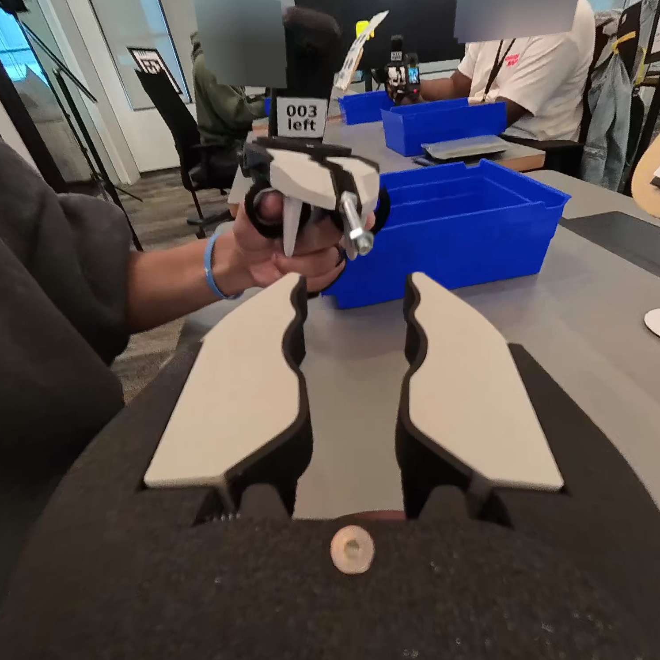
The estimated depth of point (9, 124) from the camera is fifty-two centimetres.
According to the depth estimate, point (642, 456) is twenty-four centimetres from the camera.
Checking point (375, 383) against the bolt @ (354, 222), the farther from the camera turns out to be point (375, 383).
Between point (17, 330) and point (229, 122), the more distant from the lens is point (229, 122).
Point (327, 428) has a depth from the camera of thirty-one centimetres.
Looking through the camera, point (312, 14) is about twenty-two centimetres away.
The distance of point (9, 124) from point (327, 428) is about sixty-three centimetres.
